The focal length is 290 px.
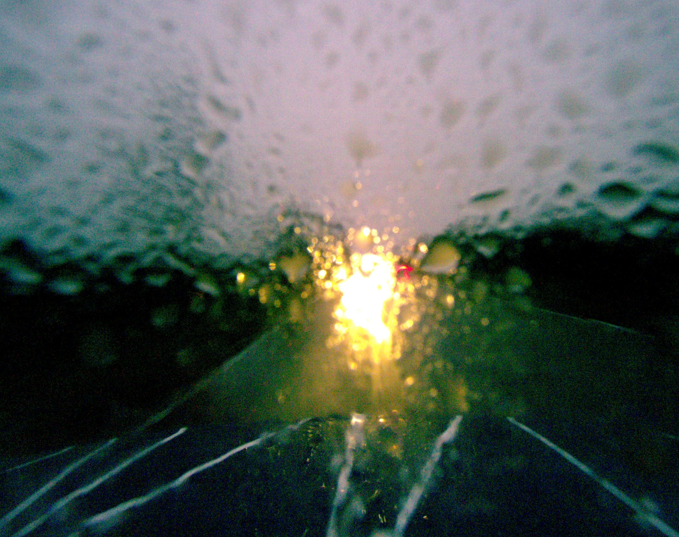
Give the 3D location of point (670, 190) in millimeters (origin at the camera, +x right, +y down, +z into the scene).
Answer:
(13400, -3136, 10957)

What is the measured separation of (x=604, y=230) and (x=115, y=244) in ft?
66.9

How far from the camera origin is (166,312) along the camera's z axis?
9.58m

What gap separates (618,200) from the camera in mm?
13796

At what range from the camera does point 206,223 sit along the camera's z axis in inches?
443

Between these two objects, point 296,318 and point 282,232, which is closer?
point 296,318

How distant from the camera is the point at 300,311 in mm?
11262

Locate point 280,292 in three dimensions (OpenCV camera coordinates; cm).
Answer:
(-350, 145, 1804)

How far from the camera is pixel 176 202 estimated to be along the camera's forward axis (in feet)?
32.6

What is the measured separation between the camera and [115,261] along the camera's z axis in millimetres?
8251

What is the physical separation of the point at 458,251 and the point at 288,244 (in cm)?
1988

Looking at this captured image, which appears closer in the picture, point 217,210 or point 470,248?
point 217,210

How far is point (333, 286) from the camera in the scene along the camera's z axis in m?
25.0

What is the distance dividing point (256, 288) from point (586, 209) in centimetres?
1677

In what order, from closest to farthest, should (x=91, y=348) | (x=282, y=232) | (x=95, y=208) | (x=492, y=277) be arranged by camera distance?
1. (x=91, y=348)
2. (x=95, y=208)
3. (x=492, y=277)
4. (x=282, y=232)

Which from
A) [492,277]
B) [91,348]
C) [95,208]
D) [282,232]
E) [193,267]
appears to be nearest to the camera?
[91,348]

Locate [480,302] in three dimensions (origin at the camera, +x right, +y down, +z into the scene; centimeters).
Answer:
(590, 140, 1181)

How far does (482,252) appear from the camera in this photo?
25.1 metres

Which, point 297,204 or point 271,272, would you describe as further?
point 297,204

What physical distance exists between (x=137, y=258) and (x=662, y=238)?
1715 cm

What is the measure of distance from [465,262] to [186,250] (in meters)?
25.3

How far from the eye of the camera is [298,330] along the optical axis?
795 cm

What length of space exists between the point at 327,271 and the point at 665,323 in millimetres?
39440
